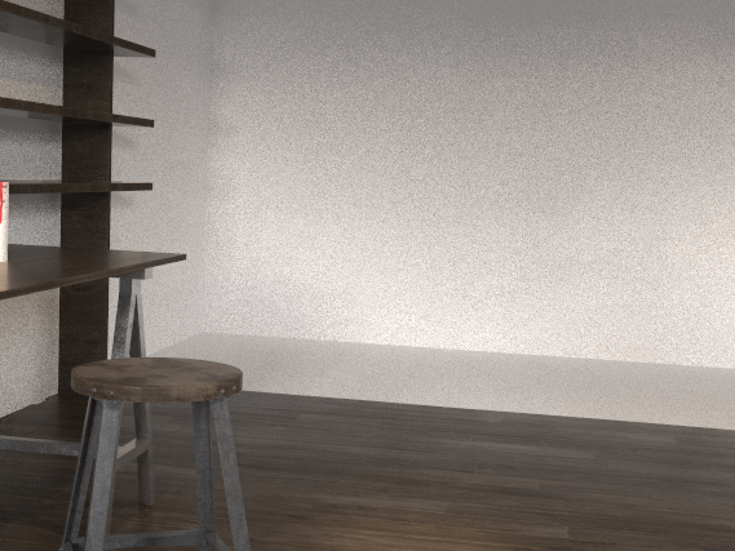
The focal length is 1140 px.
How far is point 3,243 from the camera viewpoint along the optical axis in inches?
103

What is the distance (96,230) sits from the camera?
4.31 metres

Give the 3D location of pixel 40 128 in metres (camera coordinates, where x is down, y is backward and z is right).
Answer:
(-0.53, -4.12, -1.18)

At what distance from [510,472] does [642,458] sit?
54 centimetres

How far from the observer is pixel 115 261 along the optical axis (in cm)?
275

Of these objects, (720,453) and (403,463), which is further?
(720,453)

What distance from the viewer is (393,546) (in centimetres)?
277

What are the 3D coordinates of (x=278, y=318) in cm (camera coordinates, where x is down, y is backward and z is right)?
(23, -615, -48)

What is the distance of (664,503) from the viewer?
3.25m

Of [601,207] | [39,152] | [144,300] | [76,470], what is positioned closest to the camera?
[76,470]

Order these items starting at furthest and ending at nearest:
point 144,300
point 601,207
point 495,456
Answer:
point 601,207 > point 144,300 > point 495,456

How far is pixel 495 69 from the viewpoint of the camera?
586cm

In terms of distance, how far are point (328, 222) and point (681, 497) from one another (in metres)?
3.10

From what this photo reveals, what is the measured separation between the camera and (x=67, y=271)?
2.45m

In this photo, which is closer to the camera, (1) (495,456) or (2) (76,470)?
(2) (76,470)

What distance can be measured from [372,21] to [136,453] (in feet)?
11.8

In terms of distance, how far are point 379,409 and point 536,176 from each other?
200cm

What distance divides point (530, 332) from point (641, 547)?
3.12 m

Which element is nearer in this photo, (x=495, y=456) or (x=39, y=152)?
(x=495, y=456)

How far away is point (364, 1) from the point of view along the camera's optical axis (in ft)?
19.5

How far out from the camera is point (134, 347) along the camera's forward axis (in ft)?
9.38

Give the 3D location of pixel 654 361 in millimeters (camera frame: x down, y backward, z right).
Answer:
(442, -5860, 1459)

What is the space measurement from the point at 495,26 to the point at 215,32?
4.84 ft
